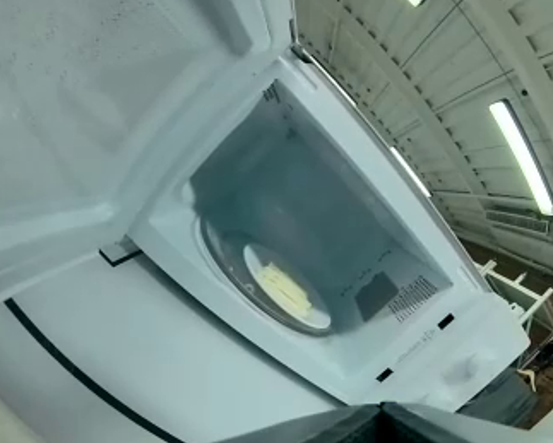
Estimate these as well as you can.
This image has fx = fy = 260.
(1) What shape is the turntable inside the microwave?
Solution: The turntable is round.
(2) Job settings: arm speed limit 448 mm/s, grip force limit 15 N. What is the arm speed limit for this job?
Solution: 448 mm/s
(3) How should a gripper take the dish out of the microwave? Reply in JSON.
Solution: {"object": "dish with food", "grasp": "hold the rim", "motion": "lift slightly, then pull straight out through the opening", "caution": "keep it level so the food does not slide off"}
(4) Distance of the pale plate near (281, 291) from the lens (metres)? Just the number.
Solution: 0.31
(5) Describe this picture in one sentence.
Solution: A white microwave stands open with a pale dish of yellowish food on the round plate inside, seen at a tilt in a room with long ceiling lights.
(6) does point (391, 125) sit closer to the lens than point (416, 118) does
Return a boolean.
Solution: false
